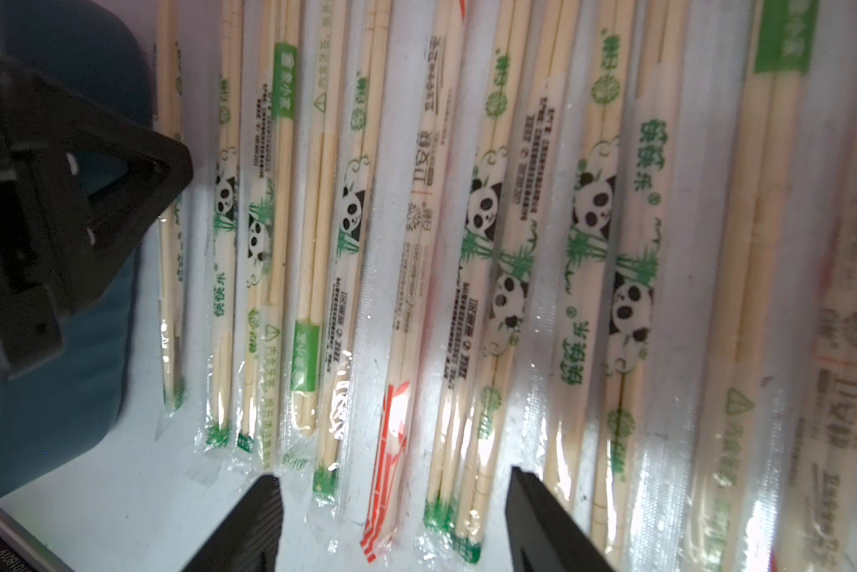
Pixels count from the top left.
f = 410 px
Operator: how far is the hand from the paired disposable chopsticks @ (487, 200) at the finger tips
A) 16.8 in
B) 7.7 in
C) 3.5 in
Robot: C
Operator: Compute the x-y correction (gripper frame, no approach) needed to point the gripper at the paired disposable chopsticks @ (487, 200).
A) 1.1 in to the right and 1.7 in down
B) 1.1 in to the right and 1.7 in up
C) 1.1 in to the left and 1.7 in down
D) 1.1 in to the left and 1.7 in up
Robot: B
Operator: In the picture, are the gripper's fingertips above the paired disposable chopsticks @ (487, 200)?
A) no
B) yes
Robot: A
